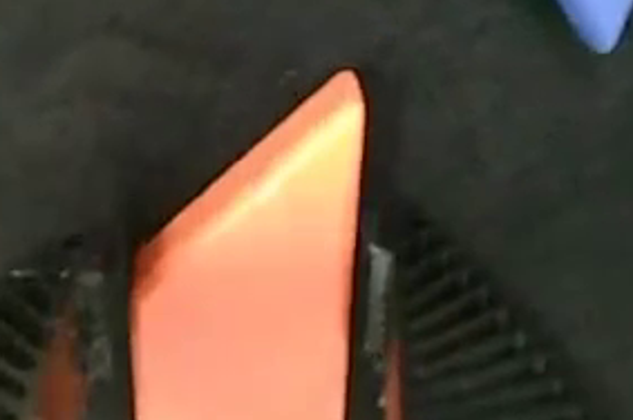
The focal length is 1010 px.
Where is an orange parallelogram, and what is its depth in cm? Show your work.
Location: (244, 280)
Edges: (132, 313), (348, 328)
Apparent size = sqrt((348 - 132)^2 + (328 - 313)^2) = 217 px
True size ≈ 2.6 cm
Distance from the camera = focal length * true size / apparent size = 1010 * 2.6 / 217 = 12.1 cm
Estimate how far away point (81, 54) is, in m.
0.112
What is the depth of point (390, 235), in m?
0.117
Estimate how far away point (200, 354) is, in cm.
12.3
